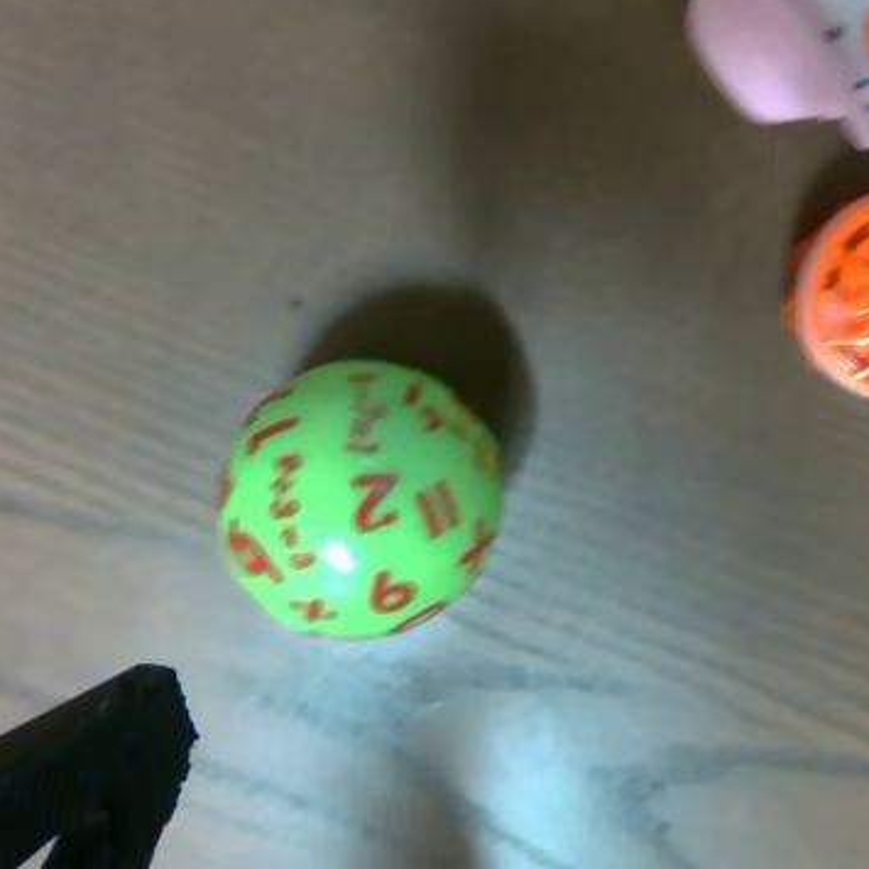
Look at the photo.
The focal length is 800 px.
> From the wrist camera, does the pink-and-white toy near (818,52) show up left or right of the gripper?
Right
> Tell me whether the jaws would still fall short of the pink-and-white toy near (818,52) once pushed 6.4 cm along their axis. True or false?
True
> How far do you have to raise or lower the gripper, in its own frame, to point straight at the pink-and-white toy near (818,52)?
7.0 cm up
